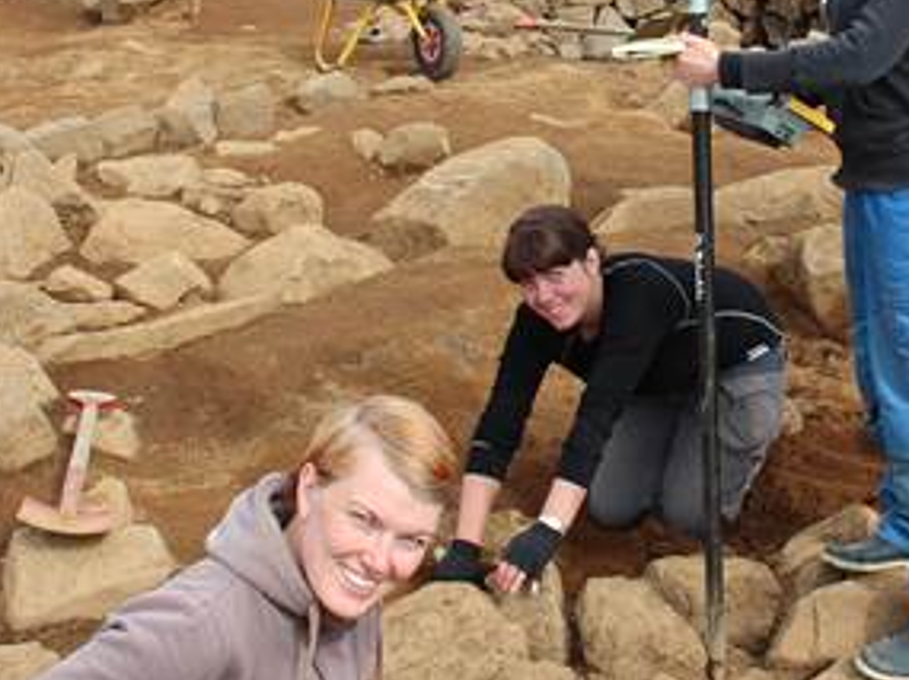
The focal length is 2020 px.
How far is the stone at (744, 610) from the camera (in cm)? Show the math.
Edge pixels: (650, 563), (772, 635)
Real size ~ 34.3 cm
Apparent size = sqrt((772 - 650)**2 + (635 - 563)**2) = 142 px
Depth = focal length * real size / apparent size = 2020 * 34.3 / 142 = 487.9 cm
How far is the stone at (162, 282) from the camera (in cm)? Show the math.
Edge pixels: (121, 297), (196, 262)
Real size ~ 27.7 cm
Apparent size = sqrt((196 - 121)**2 + (297 - 262)**2) = 83 px
Depth = focal length * real size / apparent size = 2020 * 27.7 / 83 = 674.1 cm
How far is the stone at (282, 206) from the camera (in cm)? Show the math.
Edge pixels: (228, 221), (321, 196)
Real size ~ 36.3 cm
Apparent size = sqrt((321 - 228)**2 + (221 - 196)**2) = 96 px
Depth = focal length * real size / apparent size = 2020 * 36.3 / 96 = 763.8 cm
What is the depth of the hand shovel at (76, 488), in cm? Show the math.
Edge pixels: (114, 394), (51, 537)
Real size ~ 39.3 cm
Apparent size = sqrt((114 - 51)**2 + (537 - 394)**2) = 156 px
Depth = focal length * real size / apparent size = 2020 * 39.3 / 156 = 508.9 cm
